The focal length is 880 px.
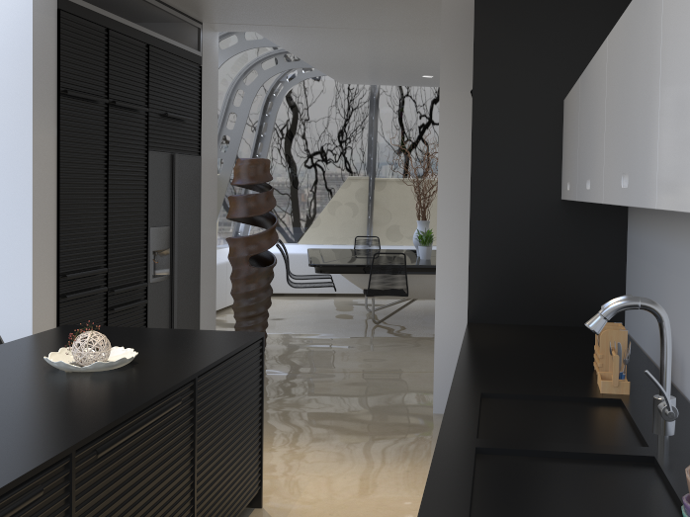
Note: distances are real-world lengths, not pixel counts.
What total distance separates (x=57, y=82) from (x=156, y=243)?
166cm

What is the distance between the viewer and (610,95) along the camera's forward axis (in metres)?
2.52

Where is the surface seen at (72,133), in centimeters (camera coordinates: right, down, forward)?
(-162, -74, 531)

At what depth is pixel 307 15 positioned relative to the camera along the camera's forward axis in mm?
6805

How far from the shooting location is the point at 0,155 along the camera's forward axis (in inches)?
195

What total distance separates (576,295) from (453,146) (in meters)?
1.80

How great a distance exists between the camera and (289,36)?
25.5 ft

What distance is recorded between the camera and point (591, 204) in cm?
447

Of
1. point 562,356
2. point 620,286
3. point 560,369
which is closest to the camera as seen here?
point 560,369

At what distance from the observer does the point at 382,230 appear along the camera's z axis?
516 inches

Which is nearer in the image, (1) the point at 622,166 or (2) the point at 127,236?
(1) the point at 622,166

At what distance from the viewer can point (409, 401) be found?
6.47 m

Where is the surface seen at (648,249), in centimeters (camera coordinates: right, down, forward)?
(134, -4, 380)

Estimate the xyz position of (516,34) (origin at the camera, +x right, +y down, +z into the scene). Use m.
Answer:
(0.89, -1.17, 4.47)

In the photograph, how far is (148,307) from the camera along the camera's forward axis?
6.44 m

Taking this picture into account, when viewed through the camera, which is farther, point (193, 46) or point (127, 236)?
point (193, 46)

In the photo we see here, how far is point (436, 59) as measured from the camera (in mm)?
8901

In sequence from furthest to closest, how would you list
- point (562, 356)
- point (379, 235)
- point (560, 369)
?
point (379, 235), point (562, 356), point (560, 369)

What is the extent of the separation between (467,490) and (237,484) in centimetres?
210

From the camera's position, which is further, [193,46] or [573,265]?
[193,46]

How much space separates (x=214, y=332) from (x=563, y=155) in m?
1.94

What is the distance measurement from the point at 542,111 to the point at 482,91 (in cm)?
33

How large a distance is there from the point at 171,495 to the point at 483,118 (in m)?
2.47
